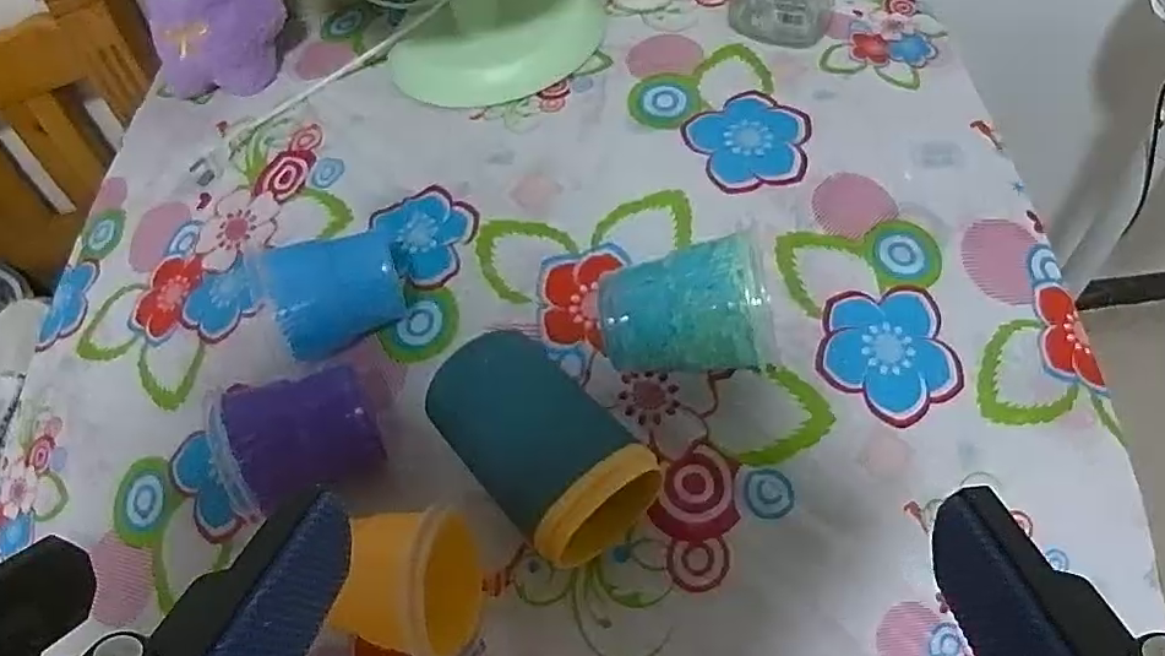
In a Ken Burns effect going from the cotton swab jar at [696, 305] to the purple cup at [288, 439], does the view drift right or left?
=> left
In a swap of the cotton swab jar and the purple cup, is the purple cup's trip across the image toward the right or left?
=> right
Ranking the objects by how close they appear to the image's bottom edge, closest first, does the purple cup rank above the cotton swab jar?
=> yes
